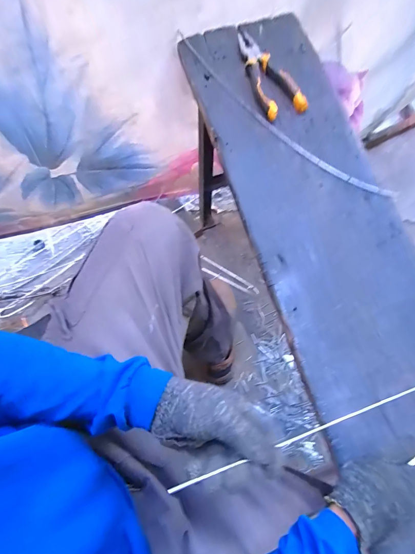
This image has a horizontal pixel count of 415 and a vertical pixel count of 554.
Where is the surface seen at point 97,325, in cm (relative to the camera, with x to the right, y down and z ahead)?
(-14.4, 7.4, 43.1)

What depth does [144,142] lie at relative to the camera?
2.656ft

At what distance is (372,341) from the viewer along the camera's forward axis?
1.446ft

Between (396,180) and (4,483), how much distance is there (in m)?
1.199

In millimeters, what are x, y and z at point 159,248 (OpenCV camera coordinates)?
(-62, -30, 459)

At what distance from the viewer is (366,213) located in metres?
0.520

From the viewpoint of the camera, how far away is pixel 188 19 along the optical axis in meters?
0.694

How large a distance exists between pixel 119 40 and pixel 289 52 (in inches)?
12.27

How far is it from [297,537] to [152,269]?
366 mm

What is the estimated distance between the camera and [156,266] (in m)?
0.454

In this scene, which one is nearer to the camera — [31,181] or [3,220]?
[31,181]

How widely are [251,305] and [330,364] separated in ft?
1.519

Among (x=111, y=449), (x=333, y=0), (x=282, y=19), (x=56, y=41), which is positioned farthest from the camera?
(x=333, y=0)

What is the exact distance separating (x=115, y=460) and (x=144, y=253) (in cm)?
26.8

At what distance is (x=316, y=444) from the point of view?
28.25 inches

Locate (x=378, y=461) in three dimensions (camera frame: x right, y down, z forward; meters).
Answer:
(0.200, 0.217, 0.309)

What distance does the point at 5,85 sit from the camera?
22.98 inches

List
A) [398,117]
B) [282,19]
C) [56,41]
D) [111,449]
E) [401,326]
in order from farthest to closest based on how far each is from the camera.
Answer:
[398,117] > [282,19] > [56,41] > [401,326] > [111,449]

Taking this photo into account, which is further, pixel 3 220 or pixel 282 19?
pixel 3 220

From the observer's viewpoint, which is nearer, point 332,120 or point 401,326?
point 401,326

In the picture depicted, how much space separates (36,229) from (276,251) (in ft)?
2.336

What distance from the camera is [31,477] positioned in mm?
251

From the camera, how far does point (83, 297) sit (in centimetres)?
43.6
